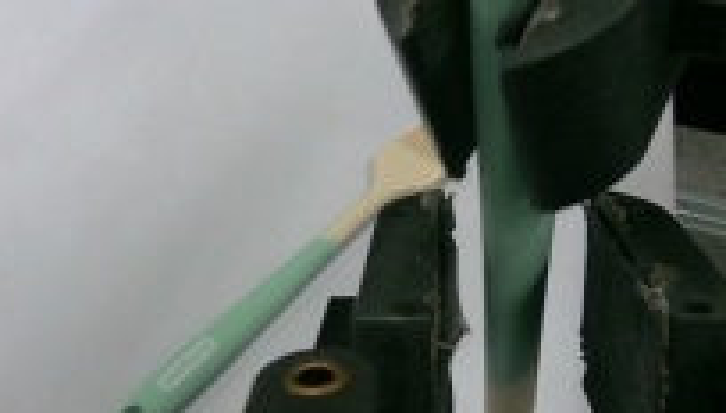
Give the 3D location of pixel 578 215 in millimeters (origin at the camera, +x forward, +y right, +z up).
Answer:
(356, 102, -4)

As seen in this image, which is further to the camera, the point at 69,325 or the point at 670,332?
the point at 69,325

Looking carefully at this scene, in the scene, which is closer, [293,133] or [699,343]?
[699,343]

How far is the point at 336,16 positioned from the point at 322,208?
15.2cm

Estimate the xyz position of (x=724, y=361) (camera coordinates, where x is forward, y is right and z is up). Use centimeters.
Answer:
(7.4, 3.6, -1.6)

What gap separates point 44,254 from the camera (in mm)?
309

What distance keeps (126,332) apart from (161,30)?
0.192 m

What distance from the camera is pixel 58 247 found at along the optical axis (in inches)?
12.29

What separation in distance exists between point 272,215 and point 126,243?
58 millimetres

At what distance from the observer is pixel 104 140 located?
357 millimetres

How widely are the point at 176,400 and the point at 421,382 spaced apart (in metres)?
0.203

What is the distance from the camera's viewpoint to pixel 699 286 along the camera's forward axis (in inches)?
3.09

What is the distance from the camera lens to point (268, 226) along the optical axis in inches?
12.91

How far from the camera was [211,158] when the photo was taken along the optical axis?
35.3 centimetres

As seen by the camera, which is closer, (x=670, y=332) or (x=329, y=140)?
(x=670, y=332)

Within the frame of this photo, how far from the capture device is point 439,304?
0.275 feet

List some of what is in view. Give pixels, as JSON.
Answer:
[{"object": "spatula", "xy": [517, 307]}]

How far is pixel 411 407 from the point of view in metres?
0.079
